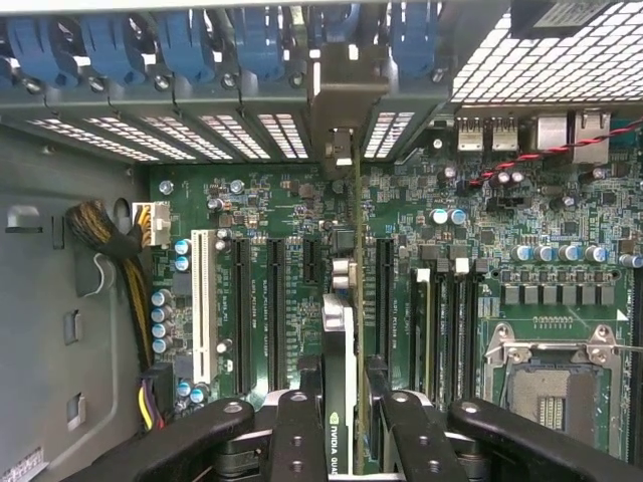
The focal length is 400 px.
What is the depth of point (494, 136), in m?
0.205
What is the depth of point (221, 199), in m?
0.230
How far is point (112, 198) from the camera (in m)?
0.204
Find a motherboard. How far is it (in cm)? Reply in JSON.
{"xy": [496, 288], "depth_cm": 22.3}
